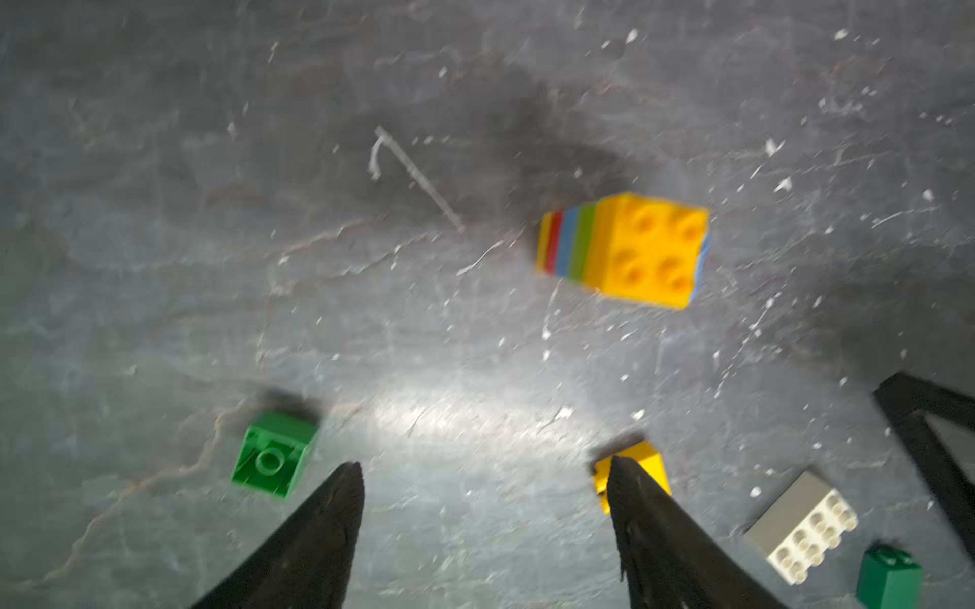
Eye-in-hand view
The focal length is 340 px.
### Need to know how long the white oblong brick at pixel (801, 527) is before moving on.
7 cm

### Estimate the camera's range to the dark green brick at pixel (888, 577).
25 cm

